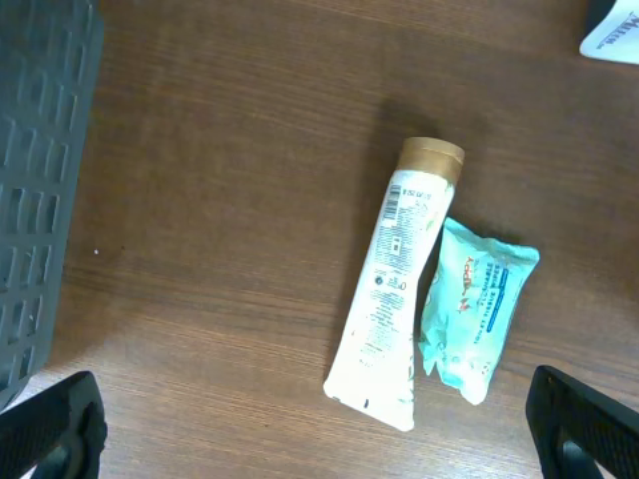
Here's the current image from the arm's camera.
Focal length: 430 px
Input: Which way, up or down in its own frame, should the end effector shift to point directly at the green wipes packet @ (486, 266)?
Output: down
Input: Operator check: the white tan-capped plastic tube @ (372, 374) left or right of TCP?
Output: right
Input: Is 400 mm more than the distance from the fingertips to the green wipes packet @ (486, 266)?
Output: yes
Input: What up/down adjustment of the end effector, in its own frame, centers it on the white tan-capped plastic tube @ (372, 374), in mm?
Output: down by 161 mm
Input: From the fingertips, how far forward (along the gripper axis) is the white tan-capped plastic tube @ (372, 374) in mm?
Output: 176 mm
